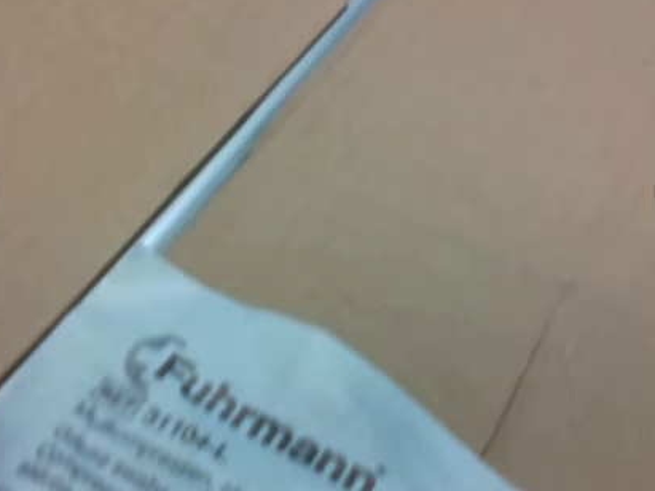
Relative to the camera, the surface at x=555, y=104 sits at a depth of 9 in.
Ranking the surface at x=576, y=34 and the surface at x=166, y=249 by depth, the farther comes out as the surface at x=576, y=34.
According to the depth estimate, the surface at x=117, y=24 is 9 in from the camera.
